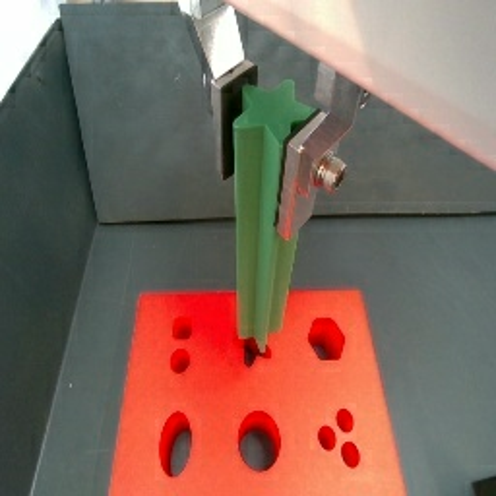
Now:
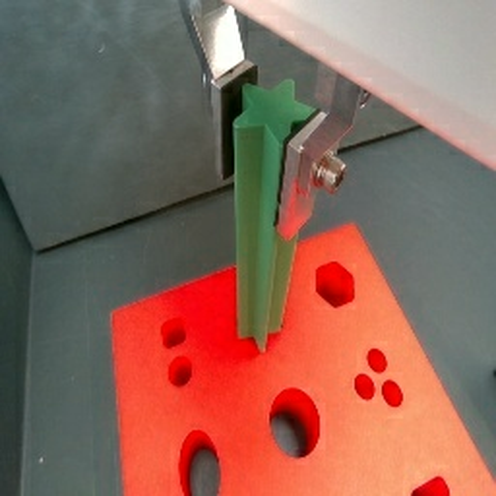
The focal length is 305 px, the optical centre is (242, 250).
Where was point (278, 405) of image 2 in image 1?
[251, 422]
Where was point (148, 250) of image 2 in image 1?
[183, 251]
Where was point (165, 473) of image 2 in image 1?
[150, 434]
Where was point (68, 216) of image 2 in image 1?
[128, 202]
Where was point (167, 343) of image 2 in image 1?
[175, 335]
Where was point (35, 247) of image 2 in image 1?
[99, 219]
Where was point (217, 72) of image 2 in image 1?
moved
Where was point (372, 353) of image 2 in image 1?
[343, 412]
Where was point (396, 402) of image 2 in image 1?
[352, 463]
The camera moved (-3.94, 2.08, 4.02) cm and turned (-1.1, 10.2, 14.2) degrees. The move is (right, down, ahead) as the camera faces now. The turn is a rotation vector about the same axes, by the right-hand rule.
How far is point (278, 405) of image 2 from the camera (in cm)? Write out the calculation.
Same point in image 1: (251, 422)
Lens distortion: small, but non-square pixels can throw off triangulation
Estimated depth ≈ 23.7 cm
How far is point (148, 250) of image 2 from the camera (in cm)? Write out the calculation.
Same point in image 1: (183, 251)
Lens distortion: small
With the camera's turn undone = (183, 251) rotated by (1.1, -10.2, -14.2) degrees = (126, 267)
Parallax in x = 126 - 148 = -22 px
Pixels from centre = 126 - 242 = -116 px
Depth = (focal length * move right - pixels from centre * move ahead) / parallax = (305 * (-3.94) - (-116) * 4.02) / (-22) = (-1201.7 - (-466.32)) / (-22) = -735.38 / (-22) = 33.4 cm
